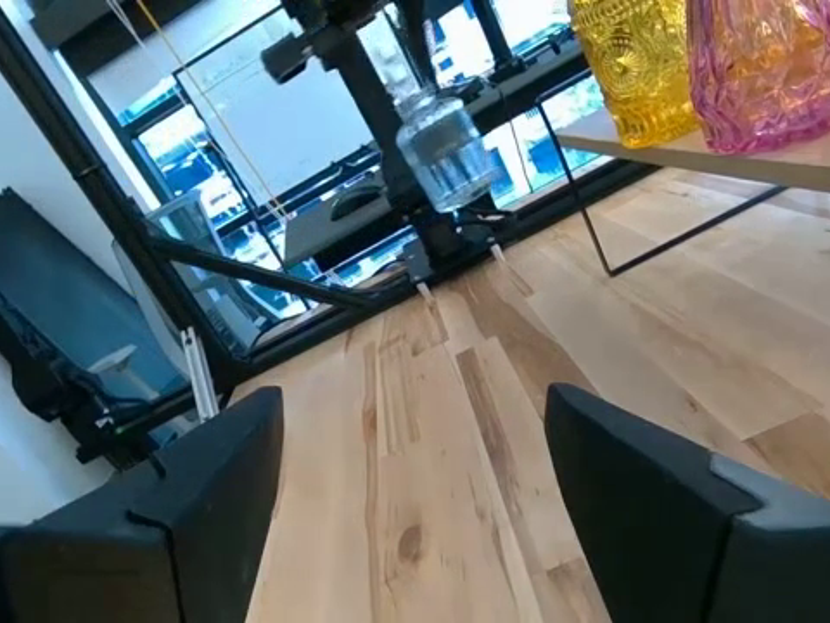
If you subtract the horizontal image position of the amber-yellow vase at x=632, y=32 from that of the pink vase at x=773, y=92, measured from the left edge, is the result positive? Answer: yes
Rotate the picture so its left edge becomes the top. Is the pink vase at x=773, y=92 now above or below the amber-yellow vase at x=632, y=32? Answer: below
